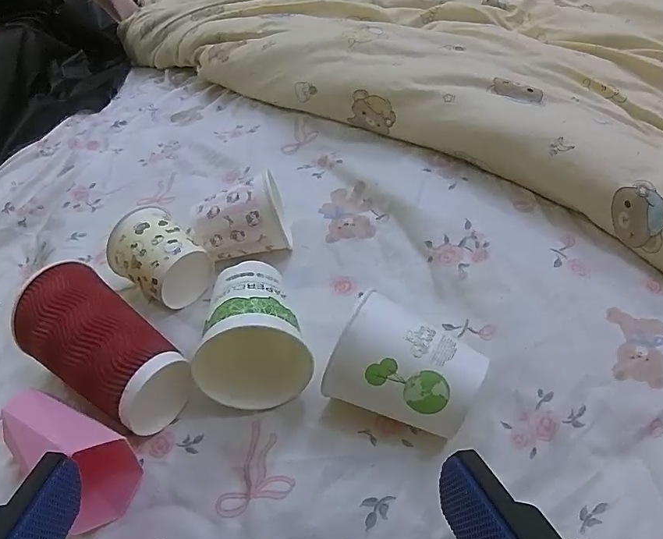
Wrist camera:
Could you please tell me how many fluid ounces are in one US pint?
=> 16 US fluid ounces
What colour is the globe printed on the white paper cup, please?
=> Green
Estimate the real-world distance between the pink faceted cup at (x=61, y=427) and the red ribbed cup at (x=100, y=344). [cm] Return JSON.
=> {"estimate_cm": 6.1}
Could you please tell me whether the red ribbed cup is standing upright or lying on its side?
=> Lying on its side
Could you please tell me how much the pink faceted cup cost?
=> I can't tell its price from the photo
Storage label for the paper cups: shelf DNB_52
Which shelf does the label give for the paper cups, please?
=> DNB_52
